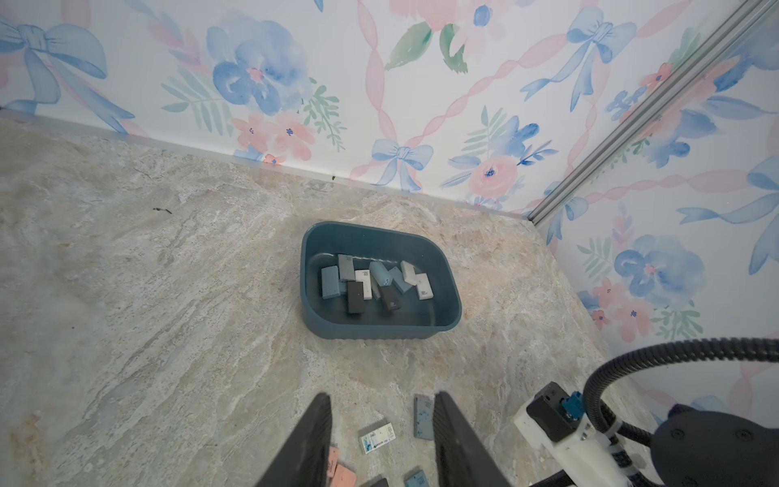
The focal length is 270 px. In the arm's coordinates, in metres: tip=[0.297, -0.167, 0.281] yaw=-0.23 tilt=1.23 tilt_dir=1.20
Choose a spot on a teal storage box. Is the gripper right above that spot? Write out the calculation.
Teal storage box: pixel (379, 333)
Spot straight below the gripper: (285, 474)
Offset right in the picture ~ 0.084 m
Offset up in the picture ~ 0.139 m
Picture right, in the arm's axes = (cos(yaw), sin(yaw)) = (cos(-0.23), sin(-0.23)) = (0.974, -0.228)
Picture up, in the arm's axes = (-sin(yaw), cos(yaw)) = (0.228, 0.974)
Move = offset right * picture right + offset up * picture up = 0.084 * (0.974, -0.228) + 0.139 * (0.228, 0.974) = (0.114, 0.116) m
Goal = tip + move = (0.297, -0.167) + (0.114, 0.116) = (0.411, -0.051) m
Distance to move = sqrt(0.114**2 + 0.116**2) = 0.163 m
Lined up (within 0.02 m)? 0.163 >= 0.02, so no
